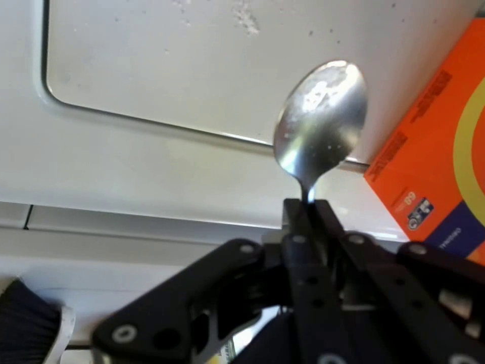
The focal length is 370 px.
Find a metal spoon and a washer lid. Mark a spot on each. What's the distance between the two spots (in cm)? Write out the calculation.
Metal spoon: pixel (319, 128), depth ≈ 15.0 cm
Washer lid: pixel (195, 64), depth ≈ 24.6 cm
Gap across the image ≈ 8.3 cm
Depth gap = 24.6 - 15.0 = 9.6 cm
Total distance = sqrt(gap across the image^2 + depth gap^2) = sqrt(8.3^2 + 9.6^2) = 12.7 cm
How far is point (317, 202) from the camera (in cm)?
16.3
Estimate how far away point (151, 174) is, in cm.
29.6
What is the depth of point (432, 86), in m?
0.284
